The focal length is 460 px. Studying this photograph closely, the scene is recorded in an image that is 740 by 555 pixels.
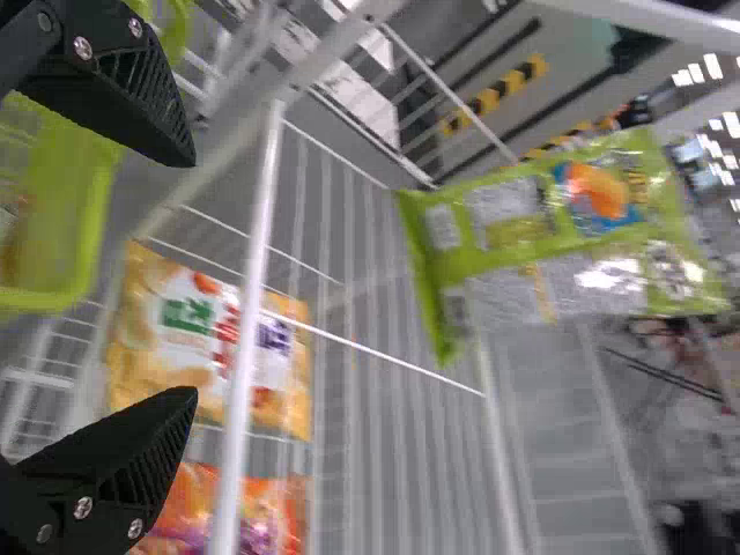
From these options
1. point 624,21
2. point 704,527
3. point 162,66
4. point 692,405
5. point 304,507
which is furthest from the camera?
point 692,405

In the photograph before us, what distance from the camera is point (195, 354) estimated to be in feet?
1.440

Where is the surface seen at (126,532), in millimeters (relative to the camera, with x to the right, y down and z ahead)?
(-56, 58, 101)

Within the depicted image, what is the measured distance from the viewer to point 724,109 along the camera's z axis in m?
0.365

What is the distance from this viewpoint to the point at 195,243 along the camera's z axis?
504 millimetres

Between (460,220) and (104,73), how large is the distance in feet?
0.969

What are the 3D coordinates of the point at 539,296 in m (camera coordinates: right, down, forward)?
(0.126, 0.017, 0.350)

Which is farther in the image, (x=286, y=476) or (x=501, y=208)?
(x=286, y=476)

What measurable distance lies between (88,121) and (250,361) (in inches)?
5.36

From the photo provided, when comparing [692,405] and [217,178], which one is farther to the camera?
[692,405]

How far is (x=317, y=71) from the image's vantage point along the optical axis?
326mm

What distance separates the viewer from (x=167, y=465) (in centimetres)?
12.0

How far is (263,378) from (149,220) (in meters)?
0.202

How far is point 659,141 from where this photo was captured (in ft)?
1.301

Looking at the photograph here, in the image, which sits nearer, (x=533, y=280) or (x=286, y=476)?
(x=533, y=280)

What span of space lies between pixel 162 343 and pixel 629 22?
1.484 feet

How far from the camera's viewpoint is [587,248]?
0.352 meters

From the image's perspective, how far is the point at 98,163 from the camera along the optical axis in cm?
33.9

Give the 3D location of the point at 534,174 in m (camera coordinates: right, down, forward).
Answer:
(0.132, -0.084, 0.377)

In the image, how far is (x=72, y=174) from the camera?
1.185 feet

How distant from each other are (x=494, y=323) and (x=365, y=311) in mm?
269

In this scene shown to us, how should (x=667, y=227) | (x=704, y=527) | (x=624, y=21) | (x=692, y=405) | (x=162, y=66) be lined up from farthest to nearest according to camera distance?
(x=692, y=405) > (x=704, y=527) > (x=667, y=227) > (x=624, y=21) > (x=162, y=66)

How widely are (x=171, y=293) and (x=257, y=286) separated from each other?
0.236m
